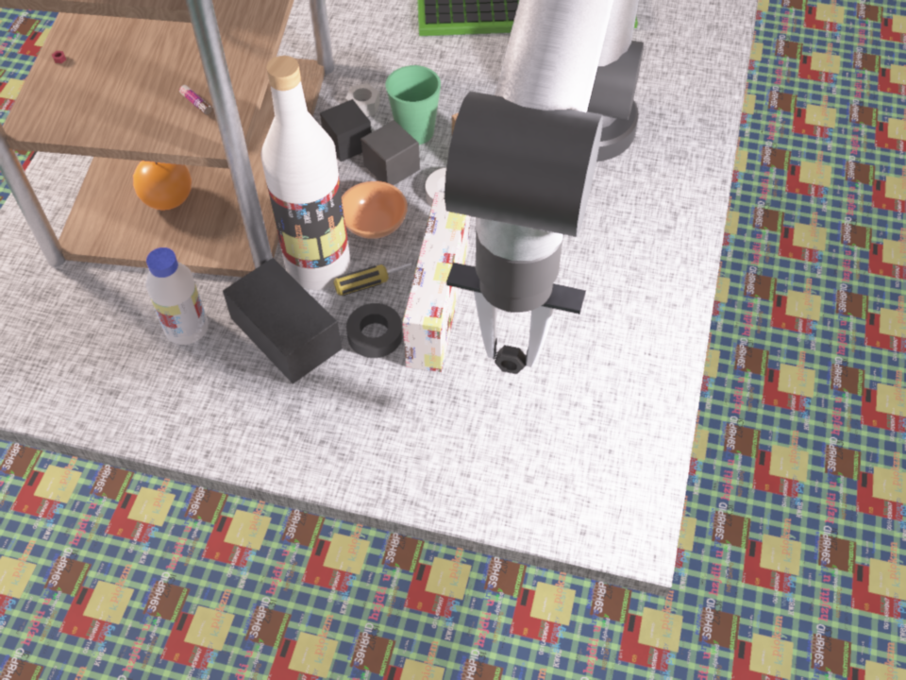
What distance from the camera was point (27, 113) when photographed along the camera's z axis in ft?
3.680

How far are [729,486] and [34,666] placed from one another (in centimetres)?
132.3

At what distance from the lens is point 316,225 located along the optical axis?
114.7 cm

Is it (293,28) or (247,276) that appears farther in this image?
(293,28)

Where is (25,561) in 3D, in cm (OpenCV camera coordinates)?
(-80.1, 41.4, 201.3)

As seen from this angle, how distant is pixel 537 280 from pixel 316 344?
35.3 cm

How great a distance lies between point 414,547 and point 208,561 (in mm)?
387

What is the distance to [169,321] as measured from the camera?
116.2cm

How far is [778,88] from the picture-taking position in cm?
270.3

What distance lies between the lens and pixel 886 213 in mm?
2472

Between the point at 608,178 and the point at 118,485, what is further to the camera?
the point at 118,485

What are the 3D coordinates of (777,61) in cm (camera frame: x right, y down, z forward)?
(83.1, -71.3, 275.7)

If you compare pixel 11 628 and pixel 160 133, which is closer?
pixel 160 133

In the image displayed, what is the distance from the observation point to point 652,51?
1.460m

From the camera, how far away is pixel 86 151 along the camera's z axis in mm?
1101

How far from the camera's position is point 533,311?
935mm

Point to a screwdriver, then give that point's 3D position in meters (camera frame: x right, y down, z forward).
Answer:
(364, 279), at (-0.100, -0.069, 1.223)

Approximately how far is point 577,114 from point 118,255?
673 mm
